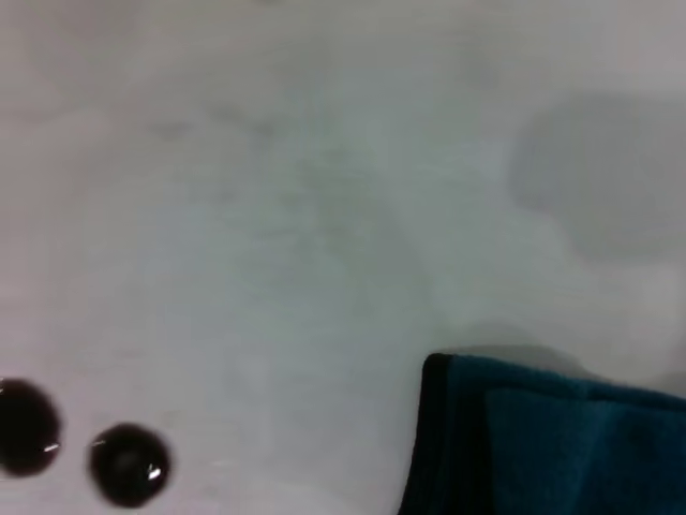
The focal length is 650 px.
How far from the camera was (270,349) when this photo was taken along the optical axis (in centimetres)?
19.2

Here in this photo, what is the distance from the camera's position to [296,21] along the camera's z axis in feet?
0.67

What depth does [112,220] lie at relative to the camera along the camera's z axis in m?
0.20

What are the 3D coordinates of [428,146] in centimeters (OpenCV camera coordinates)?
(2.4, -3.4, 19.8)

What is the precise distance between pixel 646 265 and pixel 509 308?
42mm

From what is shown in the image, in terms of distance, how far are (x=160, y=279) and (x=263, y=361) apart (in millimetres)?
40

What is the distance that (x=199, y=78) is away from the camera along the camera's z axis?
0.665ft

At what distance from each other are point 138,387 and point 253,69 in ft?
0.34

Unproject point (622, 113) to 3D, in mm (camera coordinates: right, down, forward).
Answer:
(82, -44, 198)

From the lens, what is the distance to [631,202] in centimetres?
19.5

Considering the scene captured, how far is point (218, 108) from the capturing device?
201 millimetres

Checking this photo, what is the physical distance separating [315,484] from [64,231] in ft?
0.35

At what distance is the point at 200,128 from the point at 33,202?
0.180 feet

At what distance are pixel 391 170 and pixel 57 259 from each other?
0.341ft

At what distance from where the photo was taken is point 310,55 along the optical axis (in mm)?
203

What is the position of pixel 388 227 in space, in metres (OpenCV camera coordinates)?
(0.012, -0.009, 0.195)

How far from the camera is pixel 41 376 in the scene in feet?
0.63

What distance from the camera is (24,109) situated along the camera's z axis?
0.20 metres
